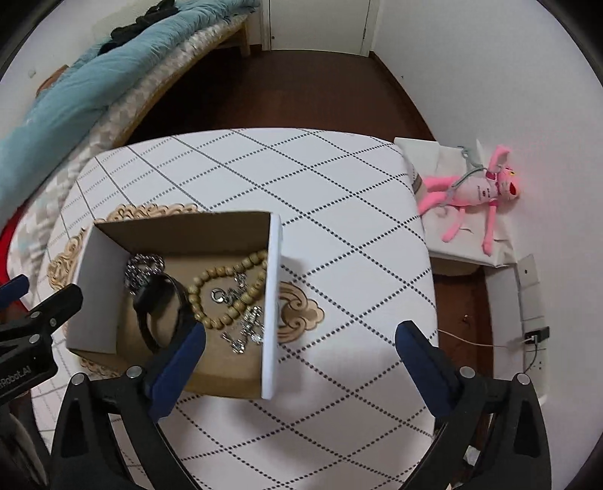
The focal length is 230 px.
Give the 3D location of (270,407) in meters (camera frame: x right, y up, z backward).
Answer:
(-0.025, -0.128, -0.166)

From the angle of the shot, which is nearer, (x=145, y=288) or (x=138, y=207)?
(x=145, y=288)

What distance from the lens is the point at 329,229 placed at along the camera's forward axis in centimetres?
23.2

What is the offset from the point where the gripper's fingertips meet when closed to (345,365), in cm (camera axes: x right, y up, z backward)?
(3.8, -5.8, -5.3)

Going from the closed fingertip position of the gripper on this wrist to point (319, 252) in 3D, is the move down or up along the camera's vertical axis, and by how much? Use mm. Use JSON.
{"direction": "up", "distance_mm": 40}

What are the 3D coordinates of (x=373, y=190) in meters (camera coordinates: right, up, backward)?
(0.085, 0.076, -0.253)

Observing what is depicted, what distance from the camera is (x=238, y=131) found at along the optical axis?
0.949ft

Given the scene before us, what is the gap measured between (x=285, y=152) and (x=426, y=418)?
1.114 feet

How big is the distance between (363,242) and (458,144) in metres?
0.842

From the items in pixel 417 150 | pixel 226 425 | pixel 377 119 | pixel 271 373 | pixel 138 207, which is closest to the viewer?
pixel 271 373

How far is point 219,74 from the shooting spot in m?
1.208

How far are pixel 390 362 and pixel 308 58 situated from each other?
6.599 feet

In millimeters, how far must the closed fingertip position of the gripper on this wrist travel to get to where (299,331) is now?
70

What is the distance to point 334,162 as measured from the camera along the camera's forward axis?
0.268 meters

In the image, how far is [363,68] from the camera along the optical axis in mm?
1320

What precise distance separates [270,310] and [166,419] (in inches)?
6.54

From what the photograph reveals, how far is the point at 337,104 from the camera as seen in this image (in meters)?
1.043

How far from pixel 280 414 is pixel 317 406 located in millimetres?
33

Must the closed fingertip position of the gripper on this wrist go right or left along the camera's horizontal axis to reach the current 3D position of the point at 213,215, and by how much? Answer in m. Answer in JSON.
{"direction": "left", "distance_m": 0.062}

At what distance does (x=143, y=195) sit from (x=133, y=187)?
0.102 ft

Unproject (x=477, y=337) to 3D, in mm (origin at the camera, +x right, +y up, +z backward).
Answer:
(605, -278, -585)

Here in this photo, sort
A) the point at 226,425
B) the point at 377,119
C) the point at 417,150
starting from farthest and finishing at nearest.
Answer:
1. the point at 377,119
2. the point at 417,150
3. the point at 226,425

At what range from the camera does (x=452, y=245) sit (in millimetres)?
503

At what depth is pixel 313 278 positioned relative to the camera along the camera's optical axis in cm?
21.2

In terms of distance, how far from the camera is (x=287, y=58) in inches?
52.43

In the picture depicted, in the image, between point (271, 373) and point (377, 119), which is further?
point (377, 119)
